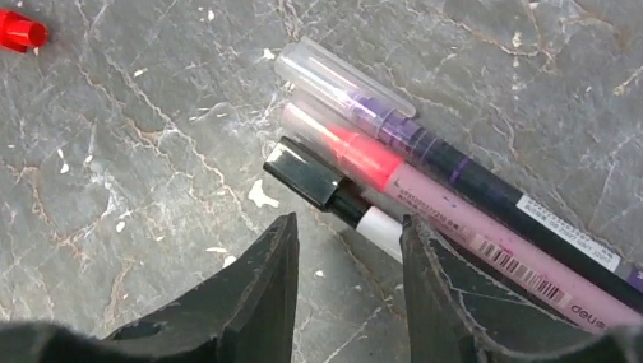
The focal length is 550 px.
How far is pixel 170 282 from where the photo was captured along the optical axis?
0.185m

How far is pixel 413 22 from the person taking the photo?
0.168 metres

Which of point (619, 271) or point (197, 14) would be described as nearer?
point (619, 271)

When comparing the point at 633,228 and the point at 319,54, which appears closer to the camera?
the point at 633,228

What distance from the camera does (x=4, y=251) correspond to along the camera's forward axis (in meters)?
0.205

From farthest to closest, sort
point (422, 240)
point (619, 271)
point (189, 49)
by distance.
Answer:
point (189, 49) → point (619, 271) → point (422, 240)

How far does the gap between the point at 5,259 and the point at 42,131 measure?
4.7 centimetres

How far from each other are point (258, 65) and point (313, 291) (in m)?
0.075

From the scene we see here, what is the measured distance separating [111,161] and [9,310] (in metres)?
0.065

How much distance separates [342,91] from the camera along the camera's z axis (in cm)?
16.4

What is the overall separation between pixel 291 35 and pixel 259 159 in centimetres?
4.2

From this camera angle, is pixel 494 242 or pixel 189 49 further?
pixel 189 49

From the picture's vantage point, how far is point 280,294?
0.349 feet

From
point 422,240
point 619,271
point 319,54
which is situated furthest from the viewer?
point 319,54

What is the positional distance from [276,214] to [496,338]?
113mm

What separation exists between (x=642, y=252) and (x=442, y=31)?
85 mm

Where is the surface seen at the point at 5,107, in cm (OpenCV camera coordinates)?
(-11.7, -2.8, 21.1)

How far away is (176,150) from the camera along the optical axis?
7.41 inches

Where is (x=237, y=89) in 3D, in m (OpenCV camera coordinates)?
(-0.027, -0.030, 0.183)

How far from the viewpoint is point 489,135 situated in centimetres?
15.9

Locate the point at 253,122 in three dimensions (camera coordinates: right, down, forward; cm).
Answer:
(-2.2, -1.9, 18.1)

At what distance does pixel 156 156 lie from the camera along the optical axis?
19.0 cm

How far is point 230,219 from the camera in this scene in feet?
0.591
